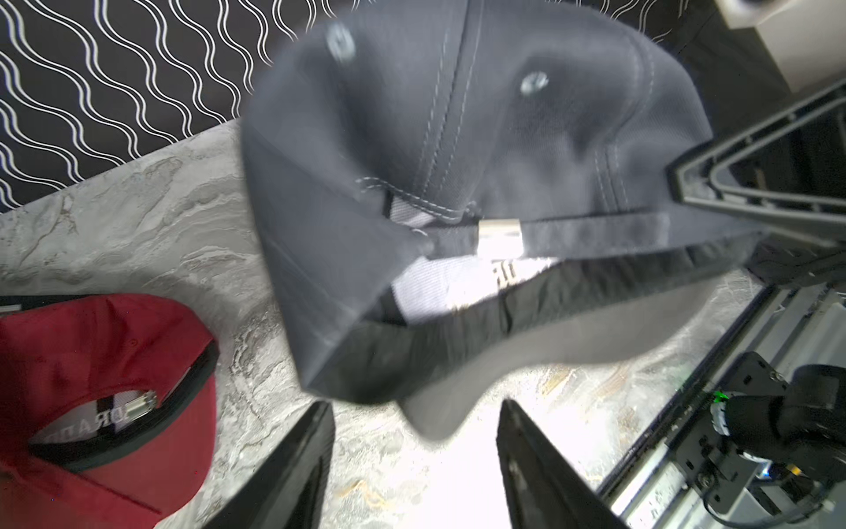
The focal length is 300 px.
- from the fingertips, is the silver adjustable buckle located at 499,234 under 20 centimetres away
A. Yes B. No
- A.
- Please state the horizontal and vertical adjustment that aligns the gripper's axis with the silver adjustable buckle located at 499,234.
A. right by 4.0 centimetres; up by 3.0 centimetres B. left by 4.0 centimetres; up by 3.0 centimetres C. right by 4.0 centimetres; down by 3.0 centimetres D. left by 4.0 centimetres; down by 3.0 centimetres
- A.
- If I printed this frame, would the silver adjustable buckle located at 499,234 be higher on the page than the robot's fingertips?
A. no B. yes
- B.
